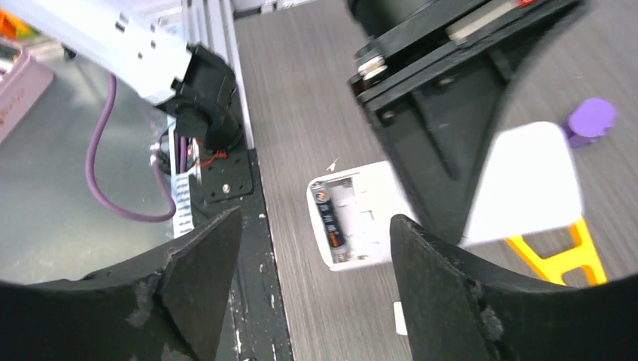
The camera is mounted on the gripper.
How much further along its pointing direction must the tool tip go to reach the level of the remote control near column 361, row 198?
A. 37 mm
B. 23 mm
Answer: B
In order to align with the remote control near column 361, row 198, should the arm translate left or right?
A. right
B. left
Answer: A
